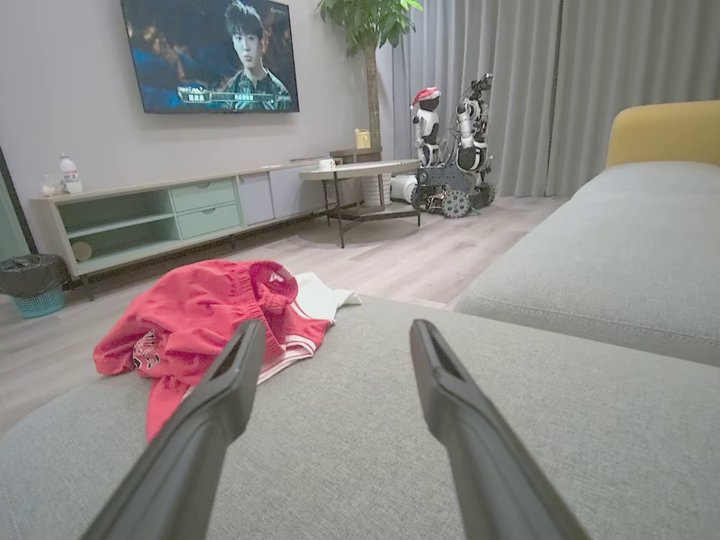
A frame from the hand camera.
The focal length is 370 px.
What's the depth to the garment near (196, 315)?
1) 0.81 metres 2) 0.38 metres
2

Roughly how far is the surface at (550, 65) from the TV stand near (151, 218) in the actual scene?
1) 1.95 metres 2) 3.32 metres 3) 0.67 metres 4) 1.14 metres
2

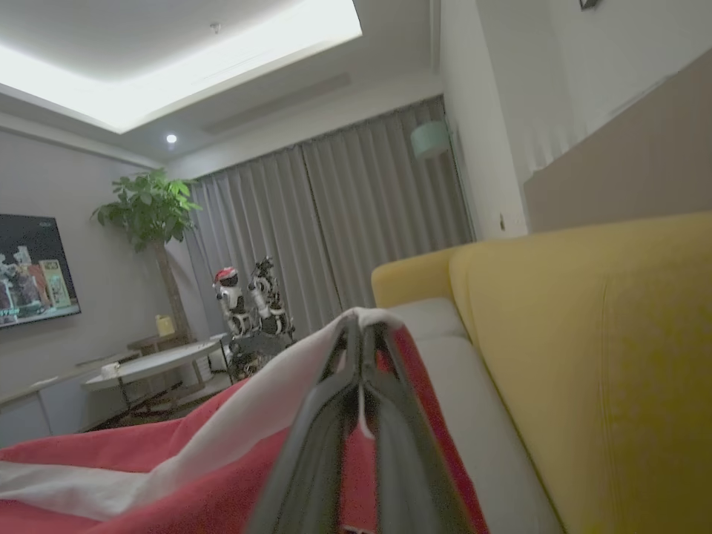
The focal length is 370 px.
What's the depth to the low round white table near (153, 363)?
1) 4.32 metres 2) 2.09 metres
2

Roughly how far is the leafy green potted plant near (146, 208) from the surface at (345, 213) in the actual scene?
1) 3.21 metres 2) 1.81 metres
2

